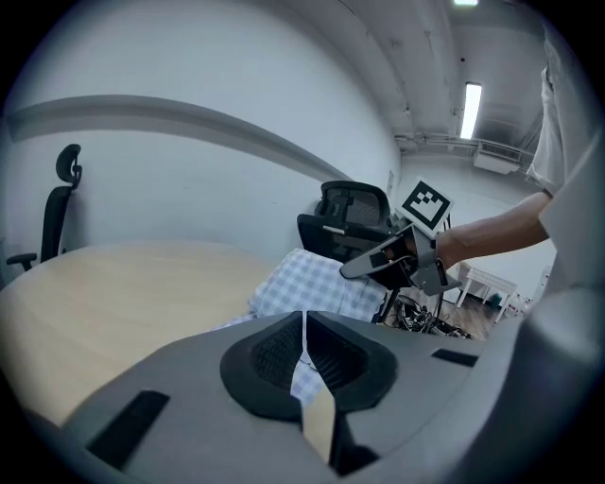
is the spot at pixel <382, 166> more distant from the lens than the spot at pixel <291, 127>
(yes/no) Yes.
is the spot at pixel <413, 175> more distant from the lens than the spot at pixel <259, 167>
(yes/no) Yes.
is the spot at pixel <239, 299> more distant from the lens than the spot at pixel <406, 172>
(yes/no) No.
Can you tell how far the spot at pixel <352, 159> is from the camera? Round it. 1.6 m.
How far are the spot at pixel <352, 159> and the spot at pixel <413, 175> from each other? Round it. 2.6 m.
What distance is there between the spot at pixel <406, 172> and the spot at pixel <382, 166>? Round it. 1.5 m.
